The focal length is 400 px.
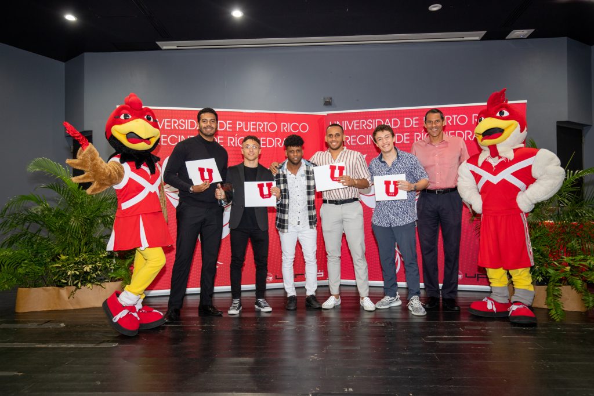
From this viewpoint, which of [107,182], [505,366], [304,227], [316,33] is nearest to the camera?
[505,366]

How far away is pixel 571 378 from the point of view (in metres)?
2.48

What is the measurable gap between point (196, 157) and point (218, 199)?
0.47 meters

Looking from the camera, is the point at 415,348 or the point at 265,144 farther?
the point at 265,144

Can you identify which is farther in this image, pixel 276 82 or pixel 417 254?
pixel 276 82

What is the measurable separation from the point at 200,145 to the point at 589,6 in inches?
223

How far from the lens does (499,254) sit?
367 centimetres

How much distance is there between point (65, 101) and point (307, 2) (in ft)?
16.2

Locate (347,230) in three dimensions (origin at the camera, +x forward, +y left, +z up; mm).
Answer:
(4105, -515, -330)

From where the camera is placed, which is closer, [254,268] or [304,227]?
[304,227]

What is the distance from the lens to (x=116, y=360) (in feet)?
9.34

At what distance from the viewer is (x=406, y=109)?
5.20 metres

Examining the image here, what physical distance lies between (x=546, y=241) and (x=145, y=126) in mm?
3971

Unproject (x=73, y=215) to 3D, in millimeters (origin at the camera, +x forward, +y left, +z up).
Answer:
(4395, 2423, -195)

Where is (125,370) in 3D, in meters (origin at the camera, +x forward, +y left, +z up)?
(2.68, 1.14, -1.14)

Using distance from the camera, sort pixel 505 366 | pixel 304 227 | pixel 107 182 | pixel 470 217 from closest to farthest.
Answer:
pixel 505 366 → pixel 107 182 → pixel 304 227 → pixel 470 217

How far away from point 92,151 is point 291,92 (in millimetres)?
4306

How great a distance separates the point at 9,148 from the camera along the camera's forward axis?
682 centimetres

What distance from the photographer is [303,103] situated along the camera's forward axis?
6887mm

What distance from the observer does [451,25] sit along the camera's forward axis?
6.16 meters

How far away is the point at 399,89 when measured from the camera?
683 cm

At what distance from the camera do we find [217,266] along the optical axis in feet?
16.7

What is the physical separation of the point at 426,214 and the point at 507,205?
0.79m
